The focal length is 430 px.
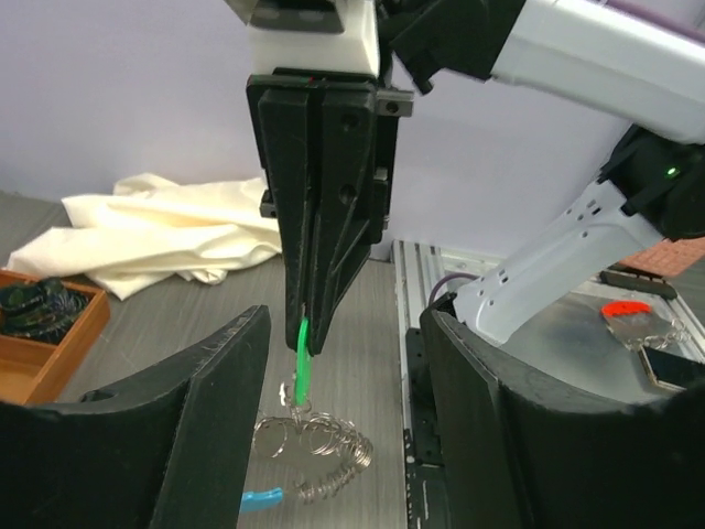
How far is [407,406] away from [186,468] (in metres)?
0.507

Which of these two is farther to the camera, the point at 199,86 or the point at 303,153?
the point at 199,86

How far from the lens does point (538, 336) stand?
0.692 m

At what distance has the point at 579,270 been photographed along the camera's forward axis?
0.393 meters

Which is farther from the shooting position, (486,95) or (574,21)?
(486,95)

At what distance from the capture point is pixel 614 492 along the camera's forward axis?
0.049 meters

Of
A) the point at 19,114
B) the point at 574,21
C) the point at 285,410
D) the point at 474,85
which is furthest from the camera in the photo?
the point at 19,114

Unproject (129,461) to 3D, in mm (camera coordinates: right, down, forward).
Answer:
(-30, 26, 57)

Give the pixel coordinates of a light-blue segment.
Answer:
(259, 498)

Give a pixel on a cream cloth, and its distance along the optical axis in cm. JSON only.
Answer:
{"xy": [165, 231], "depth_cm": 60.1}

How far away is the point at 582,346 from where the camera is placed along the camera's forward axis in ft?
2.285

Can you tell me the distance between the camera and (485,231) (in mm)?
791

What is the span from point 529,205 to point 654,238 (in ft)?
1.342

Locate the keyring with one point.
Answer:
(325,446)

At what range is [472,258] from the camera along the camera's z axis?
2.664 feet

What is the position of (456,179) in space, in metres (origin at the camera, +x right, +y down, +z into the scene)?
(0.173, -0.146, 0.721)

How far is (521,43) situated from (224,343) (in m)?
0.245

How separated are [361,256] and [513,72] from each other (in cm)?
14.6

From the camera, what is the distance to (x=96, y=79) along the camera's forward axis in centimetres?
62.3

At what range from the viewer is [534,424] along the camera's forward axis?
0.202 feet
